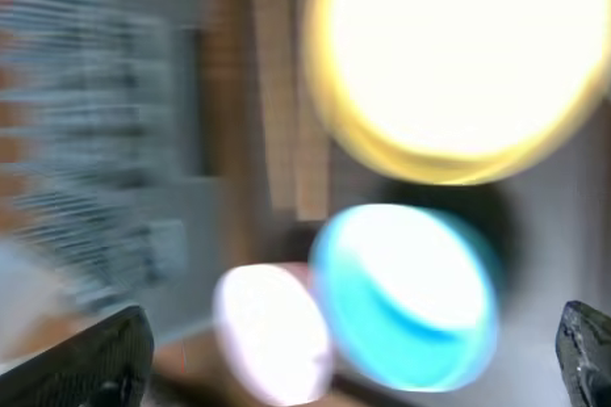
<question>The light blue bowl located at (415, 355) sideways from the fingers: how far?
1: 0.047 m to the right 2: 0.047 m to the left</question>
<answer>1</answer>
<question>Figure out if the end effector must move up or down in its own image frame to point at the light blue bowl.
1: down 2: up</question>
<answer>1</answer>
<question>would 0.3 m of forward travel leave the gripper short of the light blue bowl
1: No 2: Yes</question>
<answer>1</answer>
